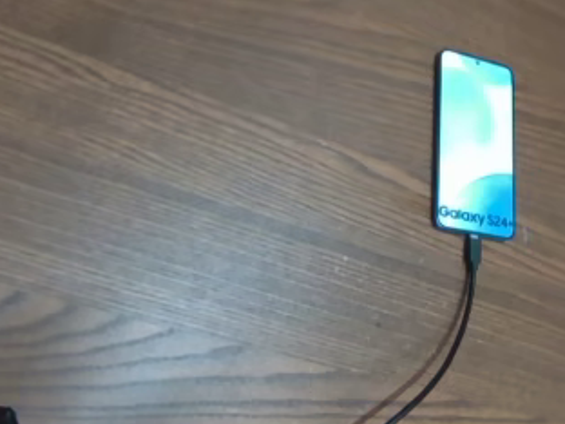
Input: Estimate how far from the lens the surface at 78,37 is. Use m. Round it. Number only.
Output: 0.41
Input: Quick one: depth of the surface at 6,0, in m? Round it. Number only.
Output: 0.40
Input: how far away is the surface at 468,205 from the camera in this shot
Use m. Round it. Number only.
Output: 0.47
Input: How far apart are the surface at 468,205 and the surface at 20,13 in real space, point to point, in m? Round it. Number only.
Output: 0.35
Input: Estimate depth: the surface at 20,13. Use m. Round it. Number only.
Output: 0.40
